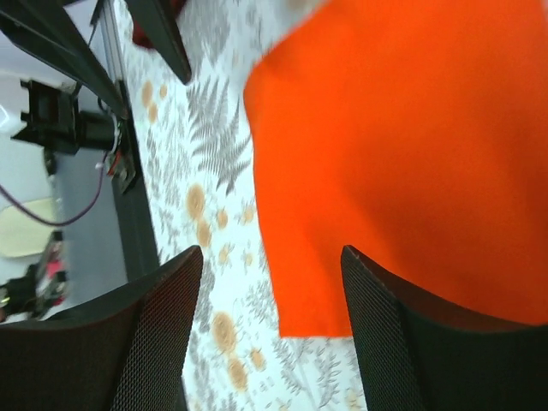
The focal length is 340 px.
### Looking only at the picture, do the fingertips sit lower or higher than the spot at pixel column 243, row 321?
The fingertips are higher in the picture.

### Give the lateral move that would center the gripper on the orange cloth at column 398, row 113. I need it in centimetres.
Centering the tool tip on the orange cloth at column 398, row 113 calls for a sideways translation of 7.0 cm right.

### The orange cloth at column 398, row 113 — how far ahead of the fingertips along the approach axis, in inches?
The remaining forward travel before the fingers are even with the orange cloth at column 398, row 113 is 3.1 in.

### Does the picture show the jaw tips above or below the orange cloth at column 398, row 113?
In the picture, the jaw tips are below the orange cloth at column 398, row 113.

